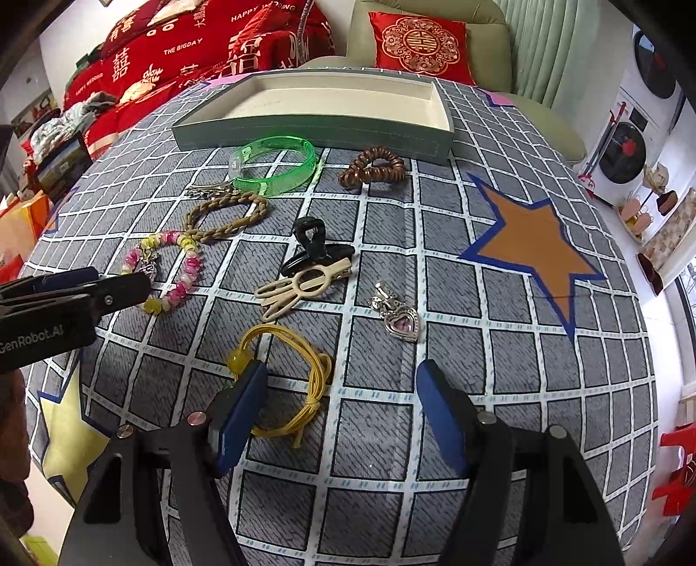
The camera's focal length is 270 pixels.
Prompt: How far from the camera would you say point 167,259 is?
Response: 157 mm

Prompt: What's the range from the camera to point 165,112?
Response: 335 mm

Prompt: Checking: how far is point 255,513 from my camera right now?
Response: 88 mm

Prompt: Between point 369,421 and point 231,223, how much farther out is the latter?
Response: 54 mm

